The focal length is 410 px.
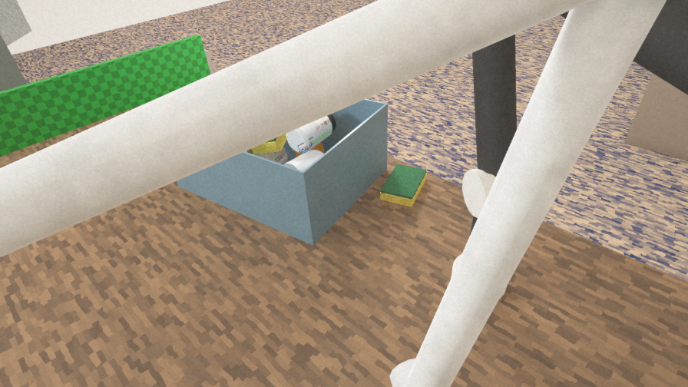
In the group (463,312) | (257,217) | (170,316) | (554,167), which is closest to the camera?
(554,167)

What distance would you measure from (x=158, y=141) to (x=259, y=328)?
0.519 metres

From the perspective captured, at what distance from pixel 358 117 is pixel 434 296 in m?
0.449

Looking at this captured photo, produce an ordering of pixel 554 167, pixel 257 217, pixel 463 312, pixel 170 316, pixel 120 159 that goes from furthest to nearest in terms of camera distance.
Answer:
pixel 257 217
pixel 170 316
pixel 463 312
pixel 554 167
pixel 120 159

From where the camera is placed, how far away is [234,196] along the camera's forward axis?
86.2 cm

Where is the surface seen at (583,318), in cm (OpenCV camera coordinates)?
(37.1, 19.3, 63.7)

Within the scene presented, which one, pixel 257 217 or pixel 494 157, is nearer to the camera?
pixel 494 157

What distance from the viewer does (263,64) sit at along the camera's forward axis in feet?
0.645

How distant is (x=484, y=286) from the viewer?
326 millimetres

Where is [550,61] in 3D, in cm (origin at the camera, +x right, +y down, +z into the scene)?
(12.4, -7.9, 24.6)

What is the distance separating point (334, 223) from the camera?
33.23 inches

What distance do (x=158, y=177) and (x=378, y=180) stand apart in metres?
0.771

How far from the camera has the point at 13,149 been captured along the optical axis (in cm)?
116.3

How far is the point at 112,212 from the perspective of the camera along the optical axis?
91.7 cm

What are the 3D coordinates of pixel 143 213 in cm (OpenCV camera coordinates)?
(-44.3, 4.3, 90.9)

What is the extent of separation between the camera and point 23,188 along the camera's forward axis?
201 mm

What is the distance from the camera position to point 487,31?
0.199m

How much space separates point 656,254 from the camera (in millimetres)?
1541

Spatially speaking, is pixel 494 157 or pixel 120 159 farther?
pixel 494 157

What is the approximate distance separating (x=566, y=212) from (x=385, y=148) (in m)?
1.185

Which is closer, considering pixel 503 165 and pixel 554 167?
pixel 554 167

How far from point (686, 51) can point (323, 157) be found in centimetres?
52.4

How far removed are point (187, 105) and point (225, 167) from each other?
645 millimetres
